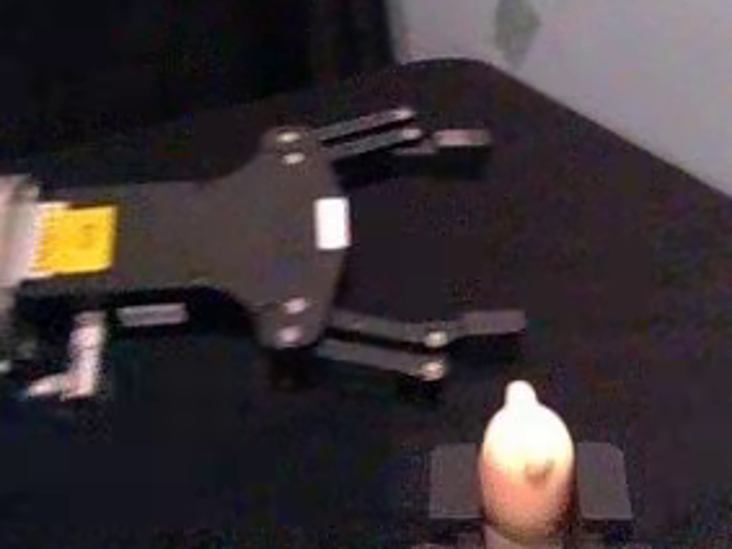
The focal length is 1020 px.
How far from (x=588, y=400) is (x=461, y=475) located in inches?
11.69

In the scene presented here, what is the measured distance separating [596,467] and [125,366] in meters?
0.38

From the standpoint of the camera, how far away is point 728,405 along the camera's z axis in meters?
0.42

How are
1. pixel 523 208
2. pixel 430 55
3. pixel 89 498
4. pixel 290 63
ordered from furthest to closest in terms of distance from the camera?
1. pixel 290 63
2. pixel 430 55
3. pixel 523 208
4. pixel 89 498

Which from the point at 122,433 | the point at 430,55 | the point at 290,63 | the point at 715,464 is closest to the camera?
the point at 715,464

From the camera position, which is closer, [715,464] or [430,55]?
[715,464]

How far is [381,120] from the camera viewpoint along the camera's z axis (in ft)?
1.17

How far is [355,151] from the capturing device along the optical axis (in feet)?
1.14

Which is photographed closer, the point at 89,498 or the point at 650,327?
the point at 89,498

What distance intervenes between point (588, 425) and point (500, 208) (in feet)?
0.66

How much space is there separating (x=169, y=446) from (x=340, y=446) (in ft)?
0.24

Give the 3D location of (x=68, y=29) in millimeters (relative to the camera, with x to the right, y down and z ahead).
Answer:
(-263, -218, 918)

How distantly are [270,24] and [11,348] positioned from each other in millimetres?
711

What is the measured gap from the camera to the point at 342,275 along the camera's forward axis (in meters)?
0.31

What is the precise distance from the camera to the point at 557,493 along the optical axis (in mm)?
151

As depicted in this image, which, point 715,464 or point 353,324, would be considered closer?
point 353,324

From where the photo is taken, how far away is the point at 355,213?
621mm

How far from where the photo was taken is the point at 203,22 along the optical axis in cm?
95.8

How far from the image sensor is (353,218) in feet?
2.02

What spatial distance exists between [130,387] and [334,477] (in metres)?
0.12

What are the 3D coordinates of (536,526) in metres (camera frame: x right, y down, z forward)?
(0.025, 0.037, 0.152)

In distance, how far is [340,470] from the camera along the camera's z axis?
42.3 cm

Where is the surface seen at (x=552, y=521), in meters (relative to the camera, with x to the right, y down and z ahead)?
(0.028, 0.036, 0.152)
